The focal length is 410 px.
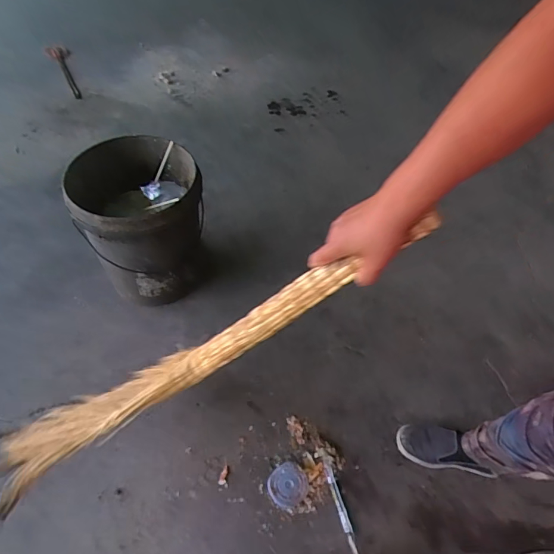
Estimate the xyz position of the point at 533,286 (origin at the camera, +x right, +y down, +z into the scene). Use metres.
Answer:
(0.870, 0.031, 1.405)

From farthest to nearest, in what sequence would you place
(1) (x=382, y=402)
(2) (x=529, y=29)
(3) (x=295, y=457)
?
(1) (x=382, y=402), (3) (x=295, y=457), (2) (x=529, y=29)

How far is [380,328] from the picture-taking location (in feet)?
3.995

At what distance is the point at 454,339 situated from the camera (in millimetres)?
1234

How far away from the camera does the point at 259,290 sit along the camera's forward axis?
131.2 cm

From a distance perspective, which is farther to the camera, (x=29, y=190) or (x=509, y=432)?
(x=29, y=190)

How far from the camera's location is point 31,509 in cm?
88.6

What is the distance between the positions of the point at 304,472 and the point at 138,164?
898 mm

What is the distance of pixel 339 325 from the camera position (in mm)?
1192

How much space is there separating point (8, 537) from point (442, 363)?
1118 mm

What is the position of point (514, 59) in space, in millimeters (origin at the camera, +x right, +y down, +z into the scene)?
(189, -172, 329)

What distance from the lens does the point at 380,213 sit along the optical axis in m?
0.435

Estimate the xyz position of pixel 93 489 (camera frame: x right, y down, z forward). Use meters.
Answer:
(-0.404, 0.467, 0.912)

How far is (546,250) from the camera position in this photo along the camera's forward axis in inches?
58.91

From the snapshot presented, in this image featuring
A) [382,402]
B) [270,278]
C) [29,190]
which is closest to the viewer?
[382,402]

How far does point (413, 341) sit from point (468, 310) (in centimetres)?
23.5

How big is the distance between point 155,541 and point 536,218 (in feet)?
5.191

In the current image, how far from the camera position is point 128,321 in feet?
3.873

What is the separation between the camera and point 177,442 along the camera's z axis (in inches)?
38.54

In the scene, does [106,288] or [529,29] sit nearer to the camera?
[529,29]

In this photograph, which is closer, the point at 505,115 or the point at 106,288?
the point at 505,115

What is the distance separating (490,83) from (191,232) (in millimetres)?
858

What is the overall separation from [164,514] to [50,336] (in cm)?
54.4
